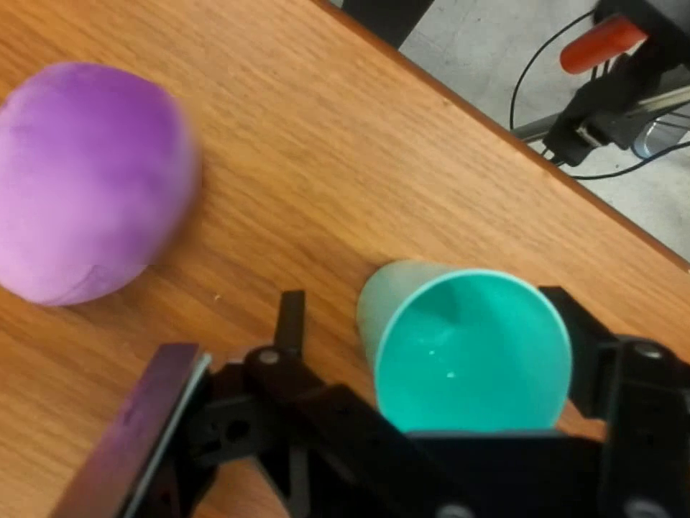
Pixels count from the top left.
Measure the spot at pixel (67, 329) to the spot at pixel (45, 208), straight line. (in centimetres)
Roughly 7.4 centimetres.
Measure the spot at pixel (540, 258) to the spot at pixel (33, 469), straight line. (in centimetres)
Roughly 20.9 centimetres.
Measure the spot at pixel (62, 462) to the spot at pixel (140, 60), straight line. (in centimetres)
Roughly 15.0 centimetres.
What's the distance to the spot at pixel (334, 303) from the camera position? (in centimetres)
Roughly 20.2 centimetres.
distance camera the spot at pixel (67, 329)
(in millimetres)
Roughly 189 millimetres.
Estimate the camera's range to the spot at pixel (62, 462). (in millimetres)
Roughly 194 millimetres.
